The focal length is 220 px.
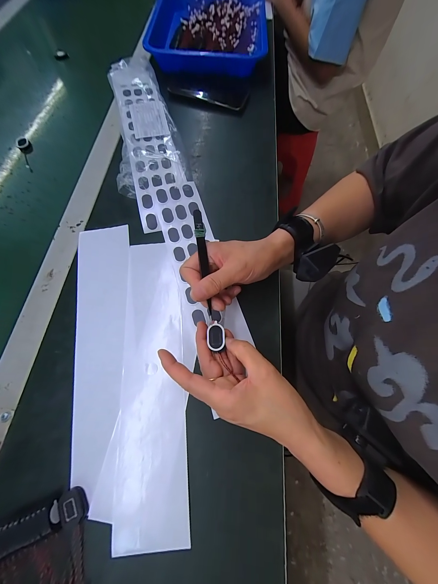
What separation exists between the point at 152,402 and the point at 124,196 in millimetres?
313

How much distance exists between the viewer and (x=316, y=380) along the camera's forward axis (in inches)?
15.39

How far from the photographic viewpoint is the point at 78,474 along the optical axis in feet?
0.742

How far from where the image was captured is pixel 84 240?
33.1cm

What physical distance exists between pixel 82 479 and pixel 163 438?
0.088 m

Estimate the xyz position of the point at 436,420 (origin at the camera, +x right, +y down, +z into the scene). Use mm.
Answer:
(182, 108, 183)

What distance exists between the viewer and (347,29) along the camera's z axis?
594mm

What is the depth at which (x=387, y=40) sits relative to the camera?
0.662m

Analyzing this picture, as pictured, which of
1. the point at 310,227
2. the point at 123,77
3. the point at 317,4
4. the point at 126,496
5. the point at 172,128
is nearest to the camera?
the point at 126,496

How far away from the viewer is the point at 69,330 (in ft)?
0.923

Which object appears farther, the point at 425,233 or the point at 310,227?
the point at 310,227

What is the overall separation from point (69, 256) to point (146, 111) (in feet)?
0.990

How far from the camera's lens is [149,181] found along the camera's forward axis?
34.7 cm

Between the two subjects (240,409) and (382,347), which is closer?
(240,409)

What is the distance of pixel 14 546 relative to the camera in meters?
0.194

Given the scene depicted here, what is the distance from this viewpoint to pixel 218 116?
45.6 cm

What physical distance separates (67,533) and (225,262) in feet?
0.992

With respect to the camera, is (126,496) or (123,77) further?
(123,77)

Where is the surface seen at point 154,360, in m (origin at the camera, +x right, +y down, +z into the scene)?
(-0.080, 0.085, 0.270)

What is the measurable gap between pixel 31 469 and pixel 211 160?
492 mm

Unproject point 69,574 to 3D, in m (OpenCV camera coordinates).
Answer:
(-0.134, 0.254, 0.197)

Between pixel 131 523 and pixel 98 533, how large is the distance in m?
0.031

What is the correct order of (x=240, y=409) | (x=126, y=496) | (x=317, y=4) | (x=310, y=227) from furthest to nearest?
(x=317, y=4) > (x=310, y=227) > (x=126, y=496) > (x=240, y=409)
